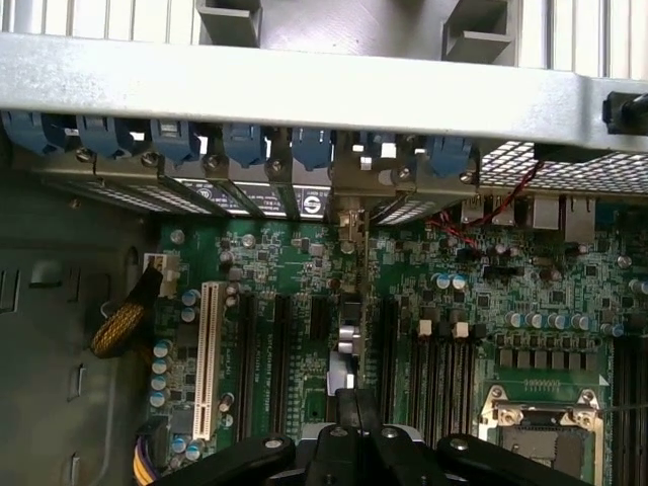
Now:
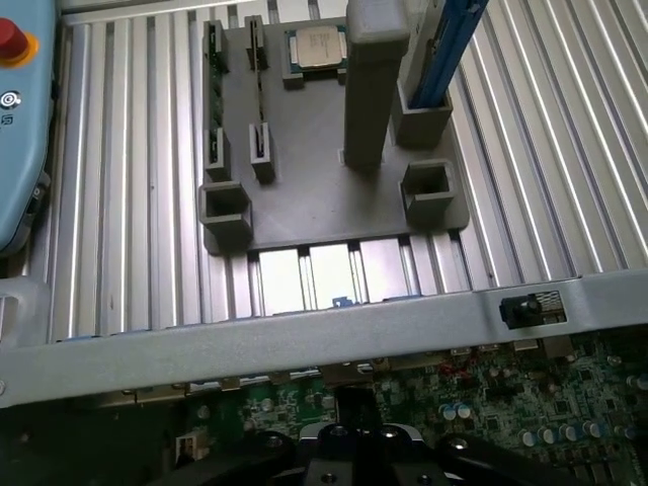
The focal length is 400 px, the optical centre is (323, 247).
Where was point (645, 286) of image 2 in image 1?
out of view
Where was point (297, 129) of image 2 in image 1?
out of view
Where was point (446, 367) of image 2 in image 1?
[452, 232]
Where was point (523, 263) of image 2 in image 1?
hidden
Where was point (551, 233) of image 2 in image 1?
hidden
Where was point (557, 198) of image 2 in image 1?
hidden
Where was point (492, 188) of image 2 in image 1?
[547, 54]
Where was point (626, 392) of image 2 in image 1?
[625, 294]
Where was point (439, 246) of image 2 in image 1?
hidden
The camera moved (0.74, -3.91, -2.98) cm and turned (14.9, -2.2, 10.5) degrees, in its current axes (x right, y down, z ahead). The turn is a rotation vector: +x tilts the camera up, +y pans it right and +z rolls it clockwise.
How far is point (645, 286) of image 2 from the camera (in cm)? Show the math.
Same point in image 1: out of view, so can't triangulate
Depth by eye ≈ 12.3 cm
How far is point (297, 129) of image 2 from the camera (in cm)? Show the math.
Same point in image 1: out of view, so can't triangulate
Depth by eye ≈ 33.8 cm
